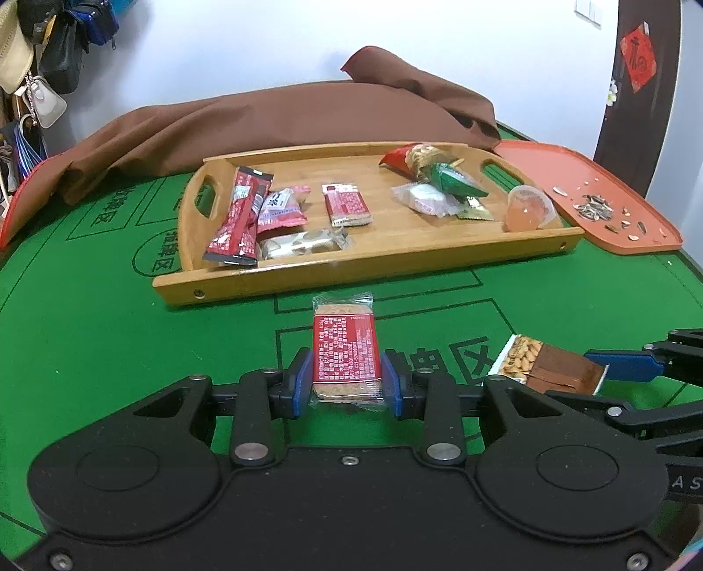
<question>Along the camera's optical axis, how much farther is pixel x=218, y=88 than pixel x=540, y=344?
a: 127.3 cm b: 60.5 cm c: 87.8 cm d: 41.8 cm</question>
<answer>b</answer>
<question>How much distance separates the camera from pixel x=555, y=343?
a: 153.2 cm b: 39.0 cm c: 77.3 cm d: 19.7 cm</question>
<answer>d</answer>
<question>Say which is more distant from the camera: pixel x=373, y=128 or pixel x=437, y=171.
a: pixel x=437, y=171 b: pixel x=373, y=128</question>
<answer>b</answer>
